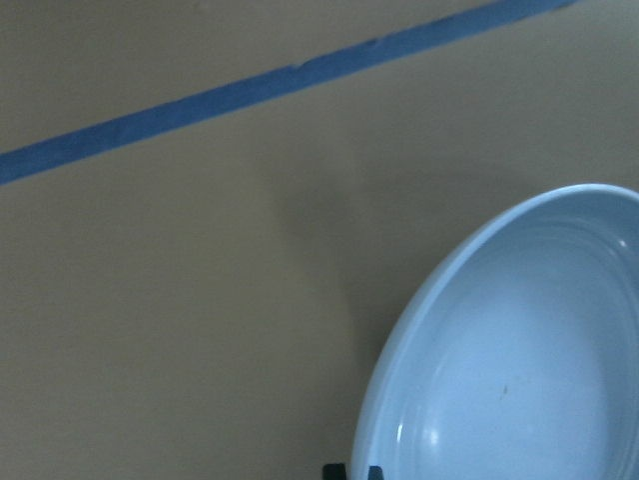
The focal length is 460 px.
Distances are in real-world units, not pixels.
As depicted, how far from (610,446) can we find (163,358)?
0.202 meters

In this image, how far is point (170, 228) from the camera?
0.173m

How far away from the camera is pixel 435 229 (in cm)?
19.6

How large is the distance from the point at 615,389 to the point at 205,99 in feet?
0.717

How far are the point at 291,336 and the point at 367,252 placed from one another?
0.151ft

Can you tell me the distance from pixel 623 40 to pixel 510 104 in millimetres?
64

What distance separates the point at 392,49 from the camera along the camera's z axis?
185mm

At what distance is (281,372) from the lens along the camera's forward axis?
0.616 feet

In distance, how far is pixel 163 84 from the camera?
0.552 ft

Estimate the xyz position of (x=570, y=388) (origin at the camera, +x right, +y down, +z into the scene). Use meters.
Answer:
(0.112, 0.065, 0.207)

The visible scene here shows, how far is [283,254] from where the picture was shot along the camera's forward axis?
0.183 metres

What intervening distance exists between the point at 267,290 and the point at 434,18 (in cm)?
12.9

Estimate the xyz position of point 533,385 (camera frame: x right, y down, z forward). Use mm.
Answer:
(93, 62, 202)

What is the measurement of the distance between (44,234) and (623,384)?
0.252m

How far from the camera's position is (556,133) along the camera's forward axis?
0.671 ft

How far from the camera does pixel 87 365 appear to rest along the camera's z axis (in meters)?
0.172

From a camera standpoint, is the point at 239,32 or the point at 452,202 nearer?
the point at 239,32

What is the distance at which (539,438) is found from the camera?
20.3 cm

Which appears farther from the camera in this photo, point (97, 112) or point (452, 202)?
point (452, 202)

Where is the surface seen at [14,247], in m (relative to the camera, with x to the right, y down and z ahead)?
(-0.107, 0.002, 0.163)

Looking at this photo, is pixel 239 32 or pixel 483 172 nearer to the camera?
pixel 239 32
